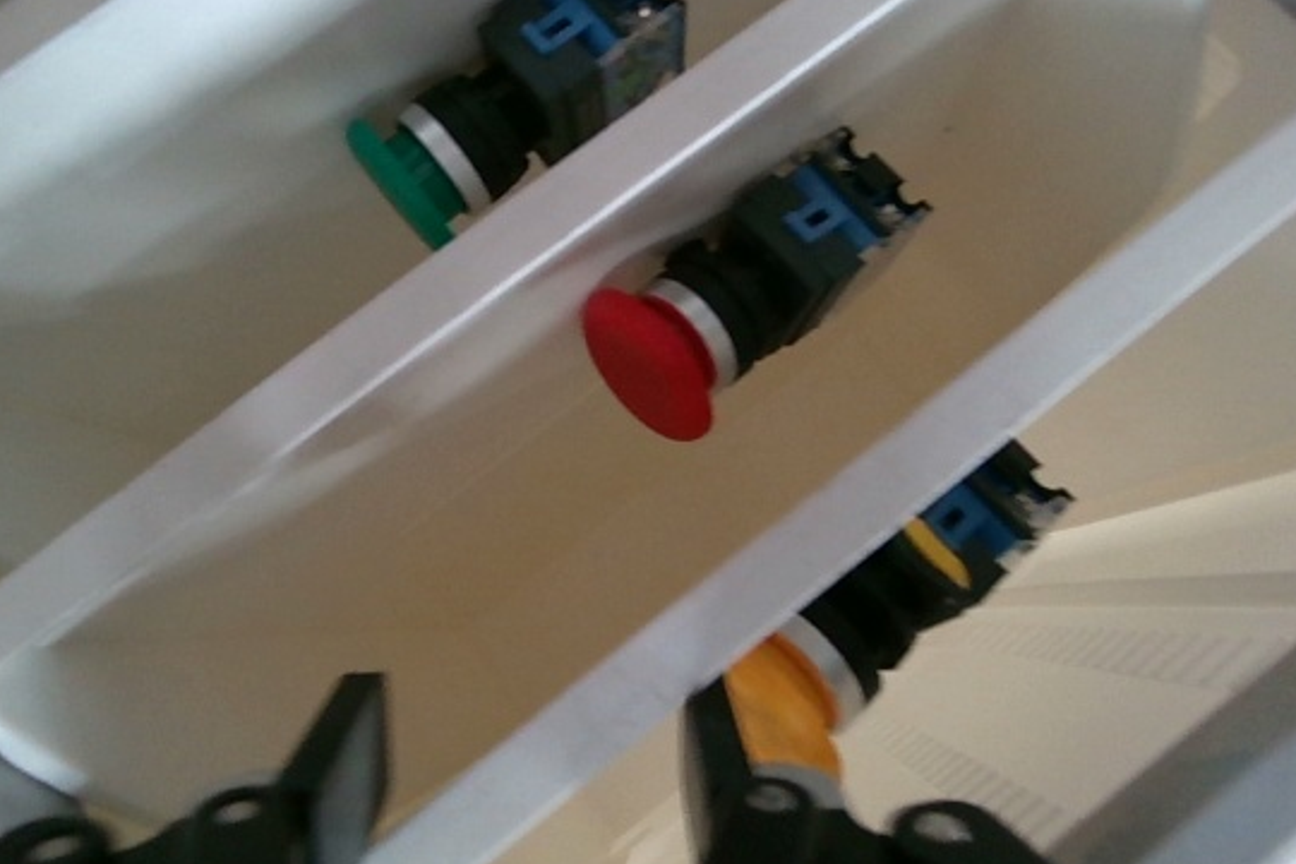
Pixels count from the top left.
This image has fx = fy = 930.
I'd like to know which is nearer the camera: the drawer or the red button at pixel (651, 361).
Answer:
The red button.
Please tell me whether the orange button at pixel (826, 675) or the green button at pixel (414, 178) is farther from the camera.
Answer:
The green button.
Do you know how wide the red button at pixel (651, 361) is? I need it in cm.
Answer:
3.6 centimetres.
